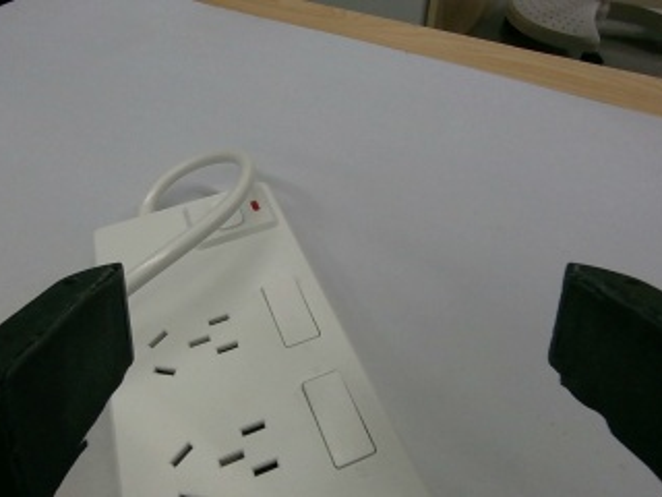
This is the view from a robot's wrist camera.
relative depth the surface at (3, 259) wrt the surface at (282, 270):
1.3 in
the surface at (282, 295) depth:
6.8 in
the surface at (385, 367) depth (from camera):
7.2 in
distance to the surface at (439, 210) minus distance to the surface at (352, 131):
-1.8 in
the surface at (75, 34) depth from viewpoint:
15.0 in
